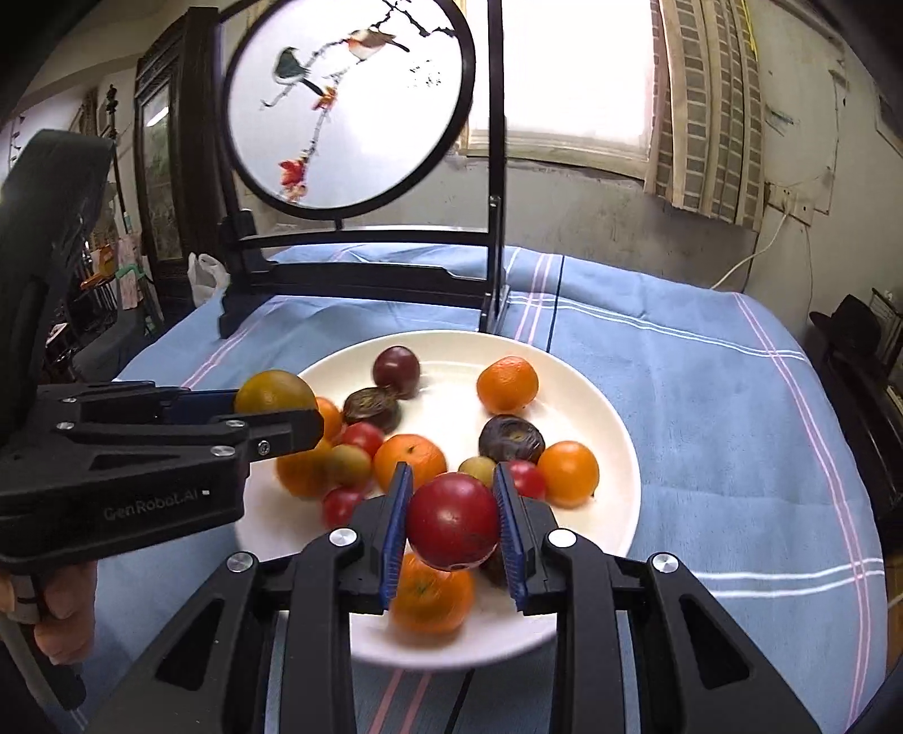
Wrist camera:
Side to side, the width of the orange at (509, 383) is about 4.4 cm.
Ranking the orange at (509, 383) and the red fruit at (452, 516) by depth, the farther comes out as the orange.
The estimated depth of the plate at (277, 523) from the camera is 18.3 cm.
